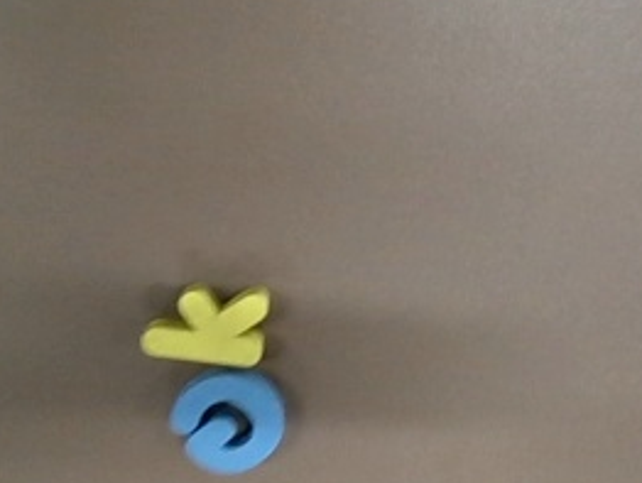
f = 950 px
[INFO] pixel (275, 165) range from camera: 10.5 in
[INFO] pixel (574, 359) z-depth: 10.9 in
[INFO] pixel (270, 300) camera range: 10.9 in
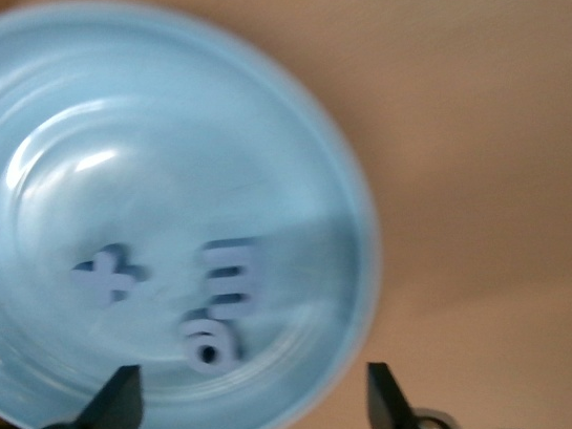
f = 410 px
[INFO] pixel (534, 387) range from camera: 8.5 in
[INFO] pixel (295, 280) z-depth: 7.4 in
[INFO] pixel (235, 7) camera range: 6.1 in
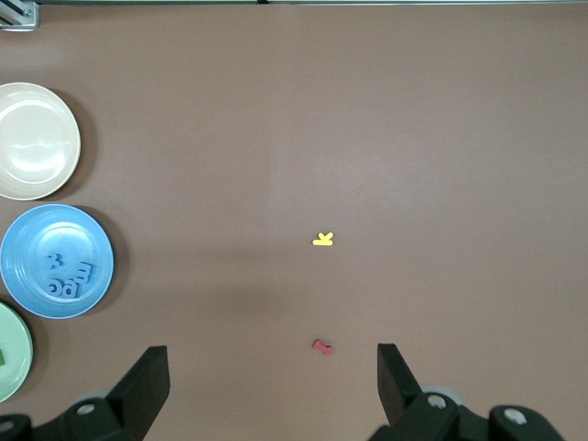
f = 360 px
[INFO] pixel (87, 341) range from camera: 25.1 in
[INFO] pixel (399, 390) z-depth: 4.5 in
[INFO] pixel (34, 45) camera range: 24.4 in
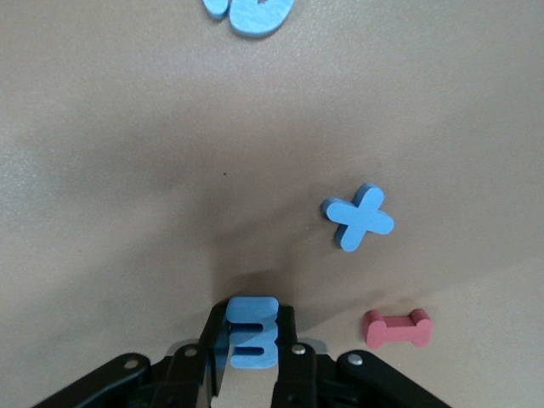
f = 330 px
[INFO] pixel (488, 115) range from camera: 5.1 in
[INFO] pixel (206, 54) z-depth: 4.6 in
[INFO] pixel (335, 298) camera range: 6.2 in
